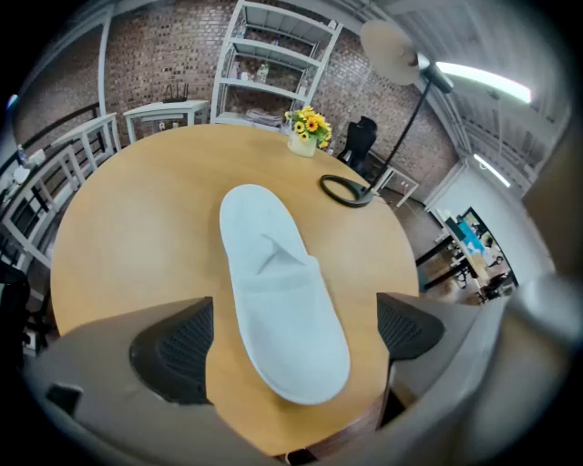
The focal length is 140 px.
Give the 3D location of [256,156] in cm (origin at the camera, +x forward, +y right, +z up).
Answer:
(42.1, -12.4, 25.4)

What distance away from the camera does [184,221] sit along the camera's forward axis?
0.651 feet

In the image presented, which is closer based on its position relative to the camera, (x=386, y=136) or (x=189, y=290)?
(x=189, y=290)

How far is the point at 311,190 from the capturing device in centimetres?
38.0

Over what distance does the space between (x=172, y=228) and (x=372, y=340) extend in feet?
1.202

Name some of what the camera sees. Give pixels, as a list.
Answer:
- slipper [273,272]

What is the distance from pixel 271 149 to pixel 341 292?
54.2cm

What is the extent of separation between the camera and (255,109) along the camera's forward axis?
1338 millimetres

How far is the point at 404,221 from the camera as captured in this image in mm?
2656

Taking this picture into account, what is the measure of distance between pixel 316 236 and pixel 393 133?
387.8 cm

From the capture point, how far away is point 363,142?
164.3 cm

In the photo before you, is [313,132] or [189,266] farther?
[313,132]

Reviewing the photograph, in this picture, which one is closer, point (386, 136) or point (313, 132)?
point (313, 132)

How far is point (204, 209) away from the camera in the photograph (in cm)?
22.7

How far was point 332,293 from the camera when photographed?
0.202m

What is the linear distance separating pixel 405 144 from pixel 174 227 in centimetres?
456.9

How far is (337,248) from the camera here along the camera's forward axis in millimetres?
268

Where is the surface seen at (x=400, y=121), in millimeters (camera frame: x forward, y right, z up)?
(2128, 2426, 2497)
